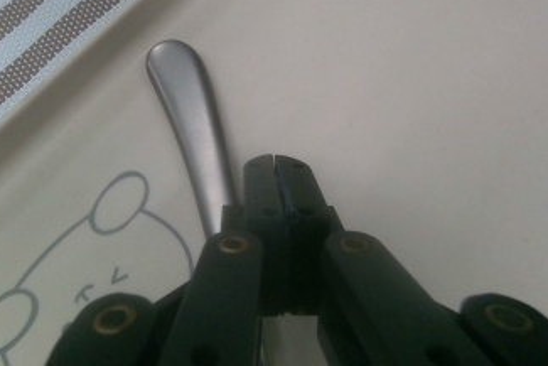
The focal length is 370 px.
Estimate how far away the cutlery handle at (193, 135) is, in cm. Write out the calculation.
True size ≈ 1.5 cm
Edge pixels: (177, 141), (220, 126)
Apparent size = sqrt((220 - 177)^2 + (141 - 126)^2) = 46 px
Depth = focal length * true size / apparent size = 370 * 1.5 / 46 = 12.1 cm
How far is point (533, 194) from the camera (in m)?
0.114
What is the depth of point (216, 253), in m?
0.064
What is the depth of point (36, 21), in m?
0.137
